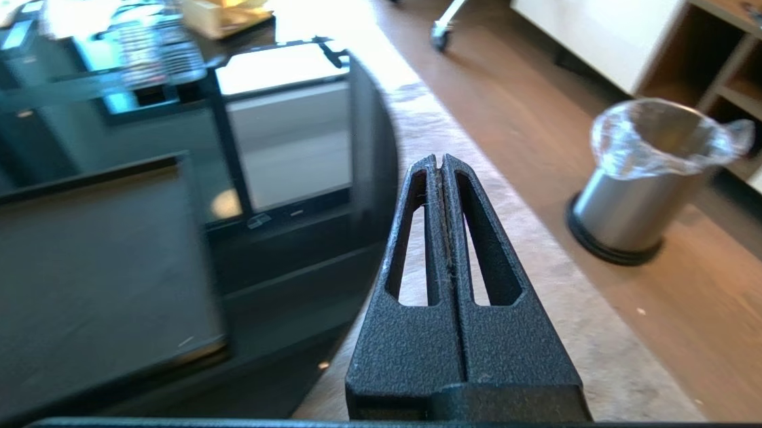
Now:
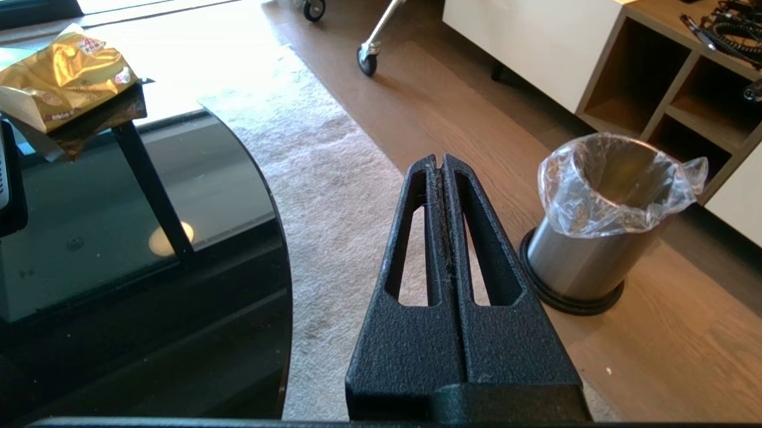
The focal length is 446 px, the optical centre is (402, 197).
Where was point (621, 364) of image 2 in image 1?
[653, 308]
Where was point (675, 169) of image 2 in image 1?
[718, 131]
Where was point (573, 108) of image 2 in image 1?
[629, 88]
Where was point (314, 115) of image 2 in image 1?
[391, 79]
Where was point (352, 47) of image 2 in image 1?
[426, 26]
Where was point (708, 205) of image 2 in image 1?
[749, 181]
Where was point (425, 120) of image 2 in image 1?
[489, 93]
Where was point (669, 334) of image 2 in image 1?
[701, 291]
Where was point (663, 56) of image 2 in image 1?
[724, 47]
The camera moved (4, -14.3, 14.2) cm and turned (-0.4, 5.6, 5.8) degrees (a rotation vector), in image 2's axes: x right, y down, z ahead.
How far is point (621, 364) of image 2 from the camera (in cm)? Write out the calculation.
In image 1: (653, 308)
Lens distortion: small
Corrected for the turn = (653, 308) rotated by (0.4, -5.6, -5.8) degrees = (607, 277)
Parallax in y = 277 - 364 = -87 px
Pixels from centre = 277 - 197 = 80 px
Depth = (focal length · move down - pixels from centre · move ahead) / parallax = (446 · (-14.3) - 80 · 14.2) / (-87) = (-6377.8 - 1136) / (-87) = -7513.8 / (-87) = 86.4 cm
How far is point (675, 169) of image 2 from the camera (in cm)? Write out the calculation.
In image 1: (718, 131)
Lens distortion: small
Corrected for the turn = (718, 131) rotated by (0.4, -5.6, -5.8) degrees = (649, 104)
Parallax in y = 104 - 169 = -65 px
Pixels from centre = 104 - 197 = -93 px
Depth = (focal length · move down - pixels from centre · move ahead) / parallax = (446 · (-14.3) - (-93) · 14.2) / (-65) = (-6377.8 - (-1320.6)) / (-65) = -5057.2 / (-65) = 77.8 cm
